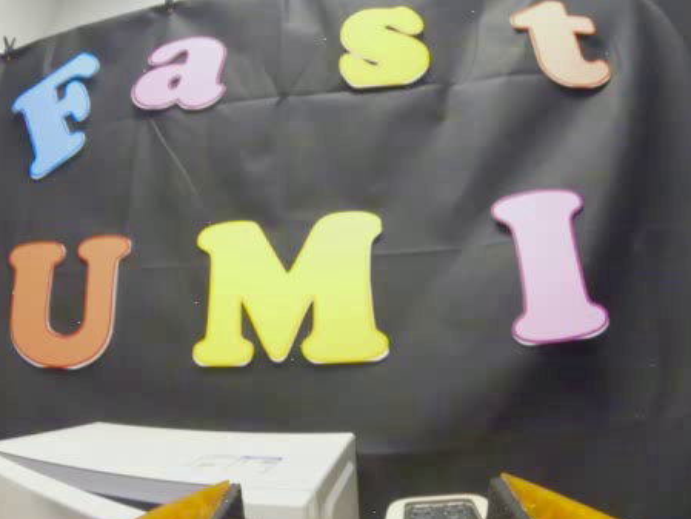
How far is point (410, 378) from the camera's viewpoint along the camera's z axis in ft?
2.60

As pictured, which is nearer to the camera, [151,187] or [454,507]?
[454,507]

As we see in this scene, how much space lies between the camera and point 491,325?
0.79m

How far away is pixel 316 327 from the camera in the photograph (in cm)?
85.3

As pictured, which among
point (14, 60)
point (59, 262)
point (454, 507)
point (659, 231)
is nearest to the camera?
point (454, 507)

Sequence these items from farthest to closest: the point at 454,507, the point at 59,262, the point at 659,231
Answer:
1. the point at 59,262
2. the point at 659,231
3. the point at 454,507

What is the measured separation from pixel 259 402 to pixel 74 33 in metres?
1.21

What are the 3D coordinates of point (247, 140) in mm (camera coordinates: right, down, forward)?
(-200, -277, 969)

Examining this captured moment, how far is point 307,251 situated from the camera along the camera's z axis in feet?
2.95

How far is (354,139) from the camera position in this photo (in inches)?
36.89

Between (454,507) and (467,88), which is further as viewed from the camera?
(467,88)

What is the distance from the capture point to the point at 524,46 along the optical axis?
3.100 ft

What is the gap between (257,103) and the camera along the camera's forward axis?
995mm

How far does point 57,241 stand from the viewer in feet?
3.07

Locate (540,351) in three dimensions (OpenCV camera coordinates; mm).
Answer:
(325, 170, 760)

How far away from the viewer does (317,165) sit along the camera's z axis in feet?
3.07

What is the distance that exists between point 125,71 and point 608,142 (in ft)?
3.57

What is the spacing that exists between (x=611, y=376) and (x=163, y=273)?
85.0cm

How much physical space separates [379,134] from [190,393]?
2.171 ft

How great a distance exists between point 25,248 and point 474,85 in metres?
1.03

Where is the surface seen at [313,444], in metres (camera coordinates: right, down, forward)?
(-0.041, 0.263, 0.580)

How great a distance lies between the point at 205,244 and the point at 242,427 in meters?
0.40

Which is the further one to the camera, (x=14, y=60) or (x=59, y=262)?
(x=14, y=60)
